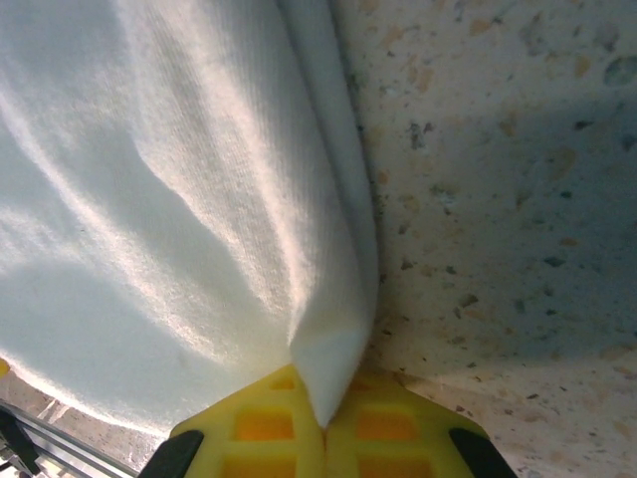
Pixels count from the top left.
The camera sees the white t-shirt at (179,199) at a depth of 3.3 inches.
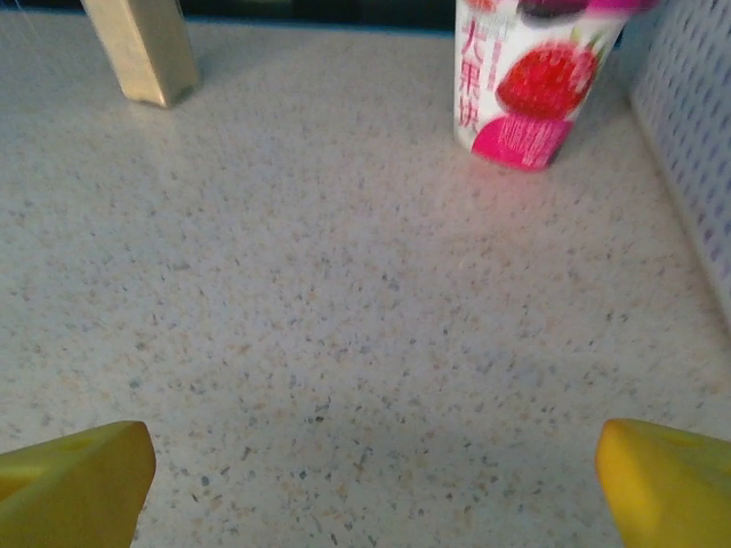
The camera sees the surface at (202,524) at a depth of 5.5 inches.
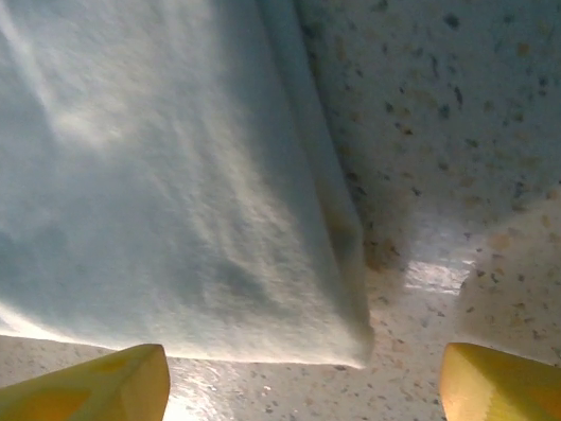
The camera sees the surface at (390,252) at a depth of 3.8 inches.
